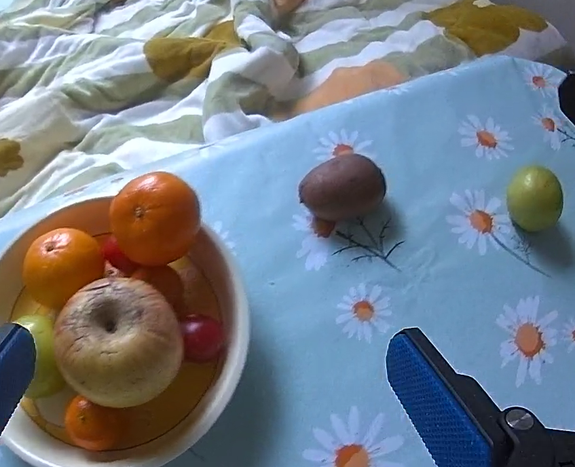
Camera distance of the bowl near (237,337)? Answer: The camera is 9.3 inches from the bowl near (237,337).
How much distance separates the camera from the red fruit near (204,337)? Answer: 9.5 inches.
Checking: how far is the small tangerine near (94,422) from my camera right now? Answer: It's 8.0 inches away.
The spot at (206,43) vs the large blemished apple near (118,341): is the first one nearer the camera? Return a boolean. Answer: False
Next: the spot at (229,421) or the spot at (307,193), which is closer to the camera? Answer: I'd say the spot at (229,421).
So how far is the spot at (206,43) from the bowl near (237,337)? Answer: Approximately 23.7 inches.
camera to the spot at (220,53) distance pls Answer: Close to 25.0 inches.
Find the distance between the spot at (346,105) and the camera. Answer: Maybe 15.3 inches.
